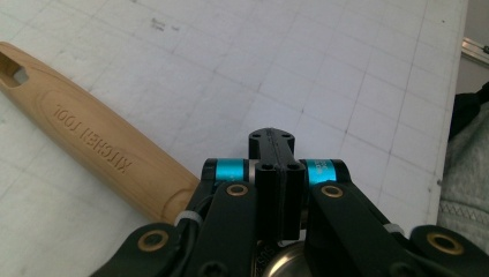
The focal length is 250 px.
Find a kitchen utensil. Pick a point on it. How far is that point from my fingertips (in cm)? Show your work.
Where the fingertips would meet: at (266, 155), depth ≈ 11.4 cm
Kitchen utensil: at (98, 150), depth ≈ 9.5 cm
Forward = object depth − fingertip depth = 9.5 − 11.4 = -1.9 cm
Right of the fingertips ≈ -6.5 cm
Down from the fingertips ≈ -0.3 cm
Total distance = √(forward² + right² + down²) = √((-1.9)² + (-6.5)² + (-0.3)²) = 6.8 cm
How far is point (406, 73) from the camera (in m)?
0.140
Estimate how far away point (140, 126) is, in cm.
11.4
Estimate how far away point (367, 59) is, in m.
0.140
